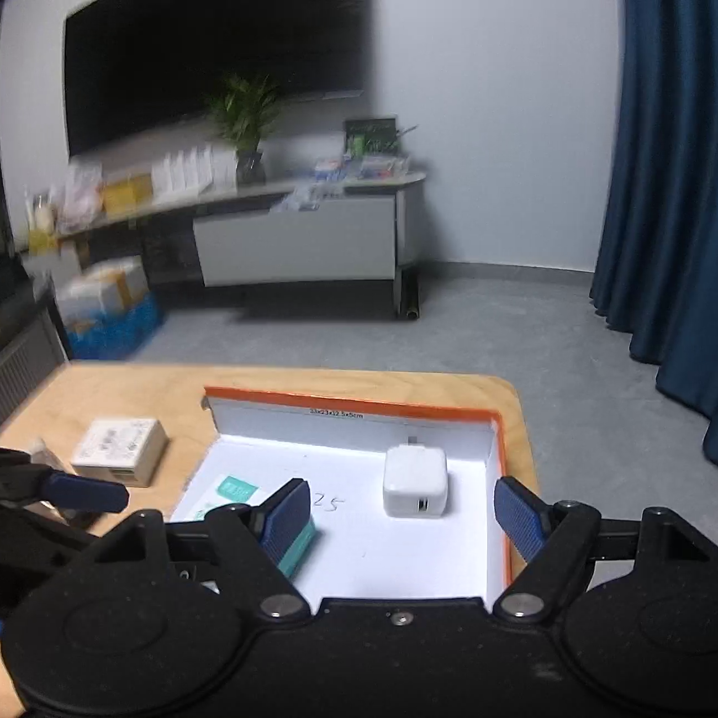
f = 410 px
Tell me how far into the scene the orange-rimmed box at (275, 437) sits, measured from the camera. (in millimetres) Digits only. 313
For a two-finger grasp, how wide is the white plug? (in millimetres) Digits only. 40
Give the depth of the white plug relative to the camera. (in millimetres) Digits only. 257
